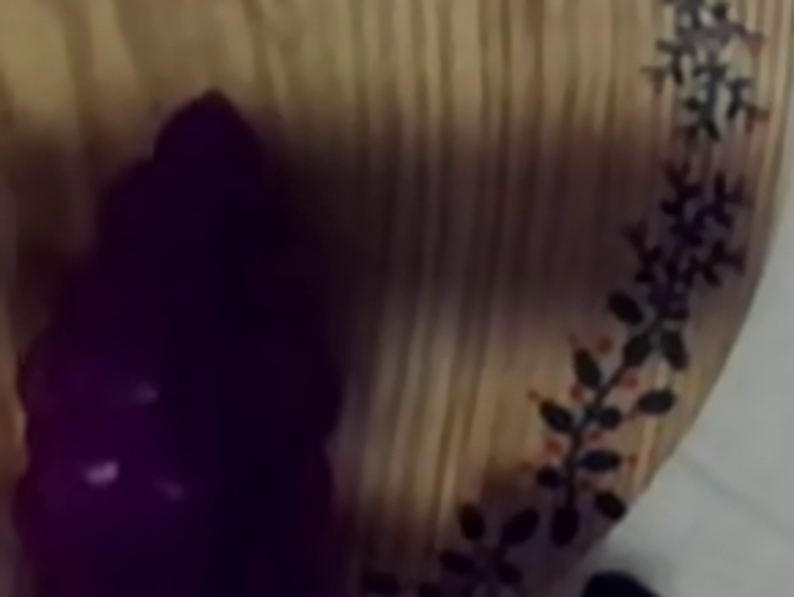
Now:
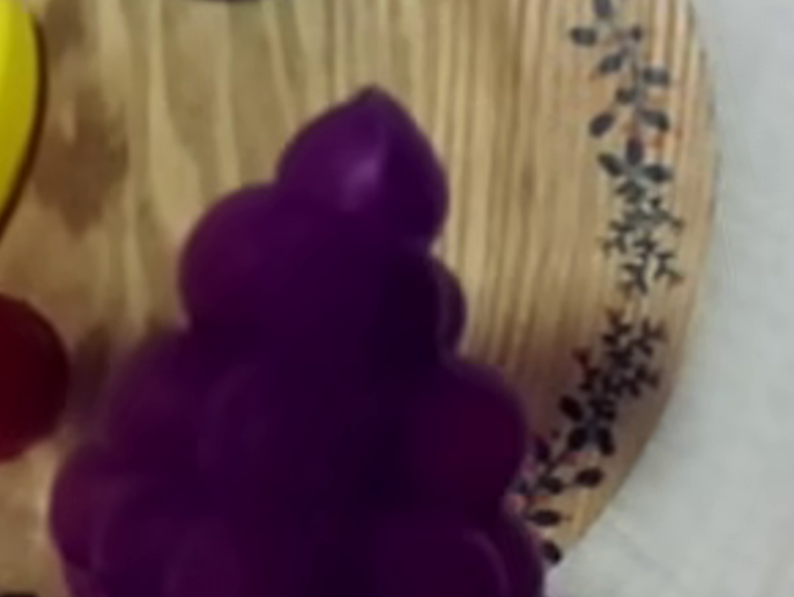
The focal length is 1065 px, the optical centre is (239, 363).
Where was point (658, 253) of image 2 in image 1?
[729, 81]
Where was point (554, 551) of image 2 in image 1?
[615, 504]
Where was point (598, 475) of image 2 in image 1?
[668, 397]
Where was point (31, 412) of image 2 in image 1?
out of view
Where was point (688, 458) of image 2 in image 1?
[779, 358]
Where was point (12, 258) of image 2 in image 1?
out of view
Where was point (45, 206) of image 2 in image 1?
out of view
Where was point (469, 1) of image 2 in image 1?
out of view
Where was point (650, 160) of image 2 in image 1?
out of view
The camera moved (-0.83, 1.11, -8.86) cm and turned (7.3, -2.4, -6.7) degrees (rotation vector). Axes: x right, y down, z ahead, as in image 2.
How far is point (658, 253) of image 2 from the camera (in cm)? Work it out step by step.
In image 1: (729, 81)
Lens distortion: too large to triangulate
Depth ≈ 26.9 cm
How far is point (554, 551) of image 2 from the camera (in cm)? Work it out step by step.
In image 1: (615, 504)
Lens distortion: too large to triangulate
Depth ≈ 28.8 cm
